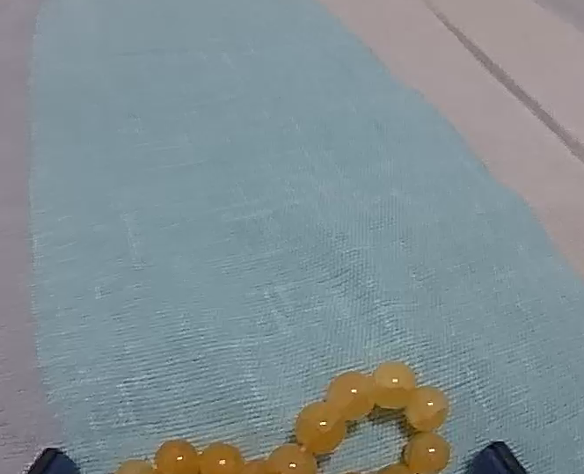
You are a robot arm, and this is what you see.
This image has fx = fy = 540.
What is the distance between the camera and point (392, 294)? Tell me briefly. Measured from the camera, point (392, 294) is 13.7 cm away.
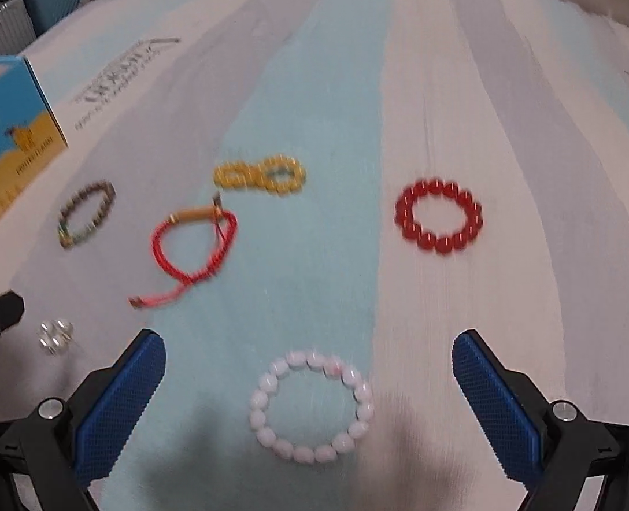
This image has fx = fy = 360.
What is the distance between the camera and point (281, 452)? Tell me briefly. Measured from the camera, point (281, 452) is 17.7 cm away.
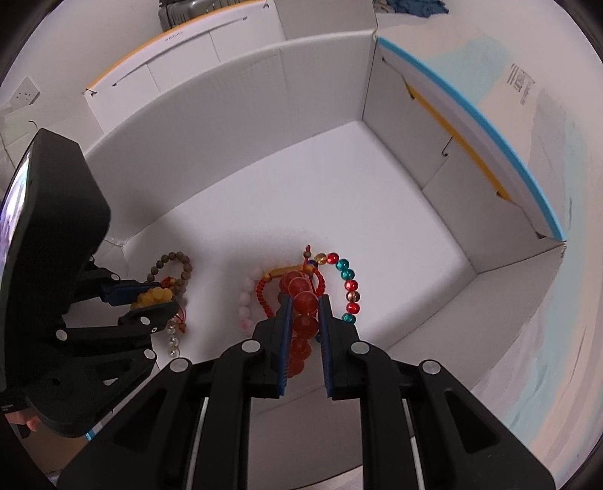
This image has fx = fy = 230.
What is the distance between the camera and point (242, 177)? Tell me briefly. Measured from the camera, point (242, 177) is 22.3 cm away.
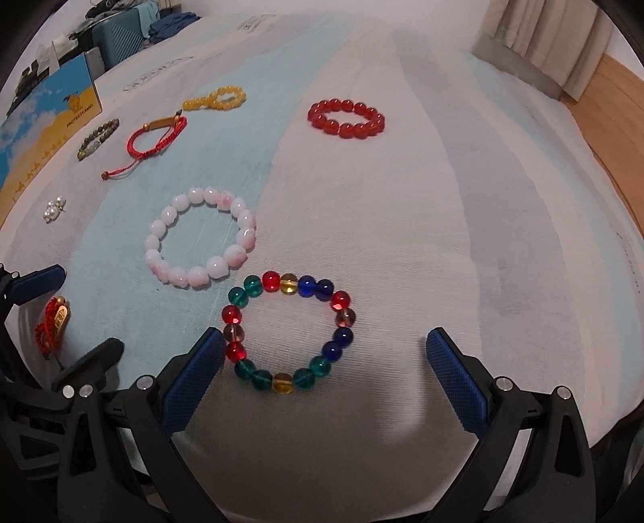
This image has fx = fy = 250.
What is the distance between the camera and point (273, 217)? Tell me briefly. Measured from the camera, point (273, 217) is 14.4 cm away.
